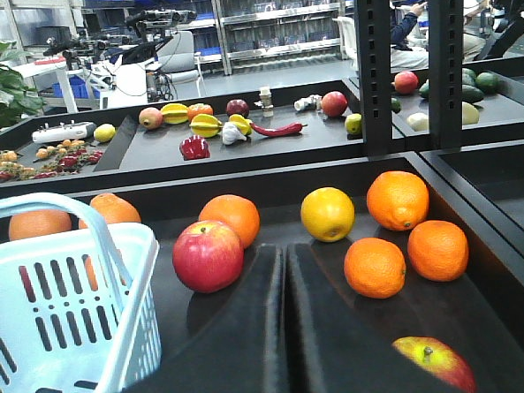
With respect to the fingers, the yellow-green patched apple at x=433, y=361 is located on the right.
In the wrist view, the vertical jog that puts the tool tip in line with the yellow-green patched apple at x=433, y=361 is 20.9 centimeters down.
